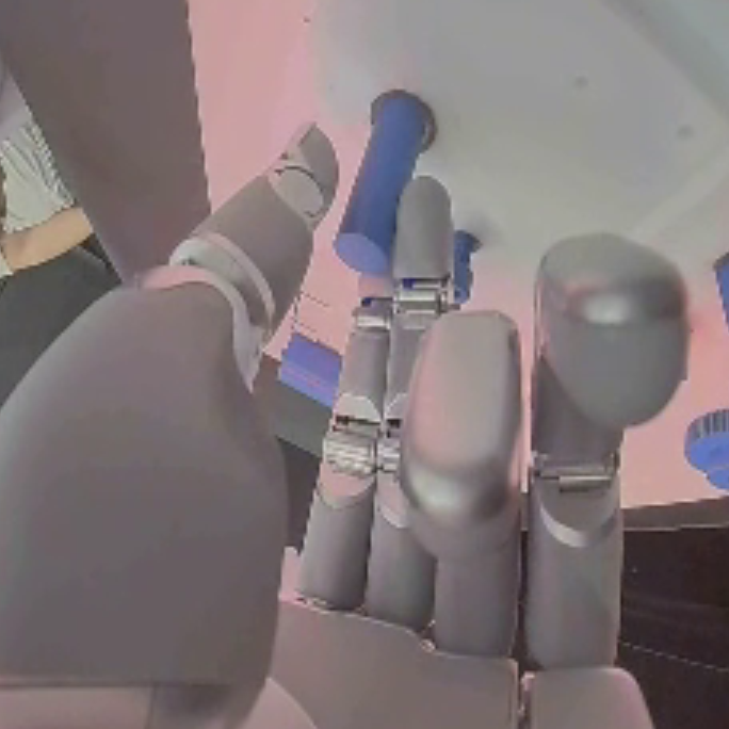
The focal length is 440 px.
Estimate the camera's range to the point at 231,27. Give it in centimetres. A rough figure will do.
12 centimetres
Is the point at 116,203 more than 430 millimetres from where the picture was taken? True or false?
false
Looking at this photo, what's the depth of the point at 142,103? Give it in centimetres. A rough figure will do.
16 centimetres
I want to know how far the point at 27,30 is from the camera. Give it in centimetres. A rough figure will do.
14 centimetres
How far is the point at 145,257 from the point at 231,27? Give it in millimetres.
233 millimetres
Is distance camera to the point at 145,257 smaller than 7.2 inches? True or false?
false
